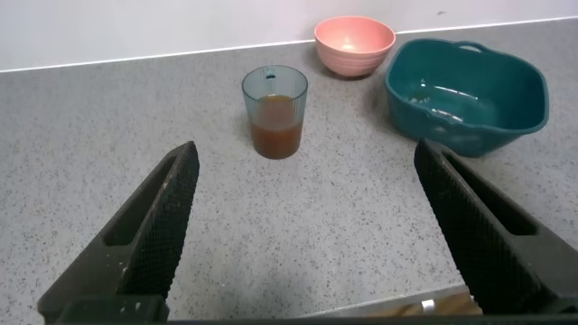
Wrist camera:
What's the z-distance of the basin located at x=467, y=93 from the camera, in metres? 0.512 metres
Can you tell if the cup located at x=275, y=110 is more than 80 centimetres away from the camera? No
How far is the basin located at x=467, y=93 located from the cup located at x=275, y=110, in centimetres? 37.4 centimetres
